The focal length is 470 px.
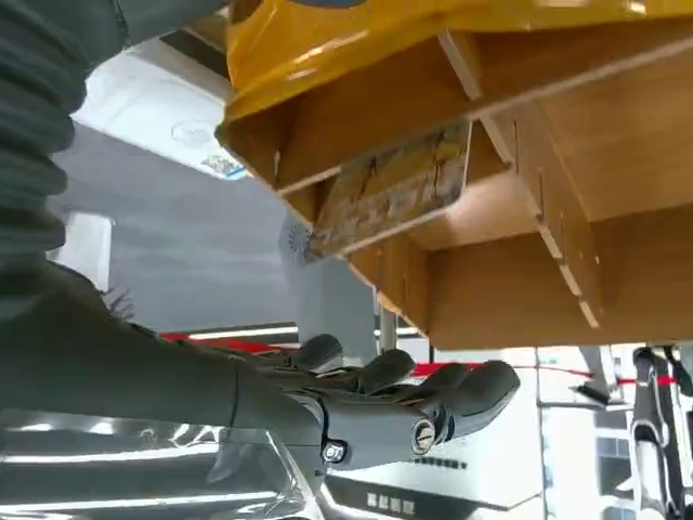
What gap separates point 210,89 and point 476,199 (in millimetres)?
138

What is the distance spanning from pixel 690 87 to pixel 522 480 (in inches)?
221.22

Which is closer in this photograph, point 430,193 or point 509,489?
point 430,193

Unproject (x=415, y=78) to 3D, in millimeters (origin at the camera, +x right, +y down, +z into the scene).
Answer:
(24, -62, 158)

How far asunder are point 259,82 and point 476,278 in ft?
0.511

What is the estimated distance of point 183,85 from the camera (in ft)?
0.716

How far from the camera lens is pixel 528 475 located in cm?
489.6

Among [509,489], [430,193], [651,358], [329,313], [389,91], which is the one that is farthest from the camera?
[509,489]

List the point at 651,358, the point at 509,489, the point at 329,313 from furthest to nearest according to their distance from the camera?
1. the point at 509,489
2. the point at 651,358
3. the point at 329,313

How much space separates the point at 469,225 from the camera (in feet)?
0.828

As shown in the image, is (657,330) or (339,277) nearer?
(657,330)

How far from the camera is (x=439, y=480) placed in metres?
5.377

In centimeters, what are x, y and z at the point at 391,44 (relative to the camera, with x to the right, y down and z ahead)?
(1.3, -6.2, 13.4)

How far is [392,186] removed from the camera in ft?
0.457

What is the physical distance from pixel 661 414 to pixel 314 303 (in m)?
1.414

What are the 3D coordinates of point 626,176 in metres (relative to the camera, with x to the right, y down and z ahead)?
(0.122, -0.037, 0.196)

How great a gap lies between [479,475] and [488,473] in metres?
0.114

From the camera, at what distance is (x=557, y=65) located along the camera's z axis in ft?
0.402

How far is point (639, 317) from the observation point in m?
0.201

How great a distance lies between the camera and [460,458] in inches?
207.57

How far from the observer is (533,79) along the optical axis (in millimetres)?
126

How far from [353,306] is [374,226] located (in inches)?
45.91
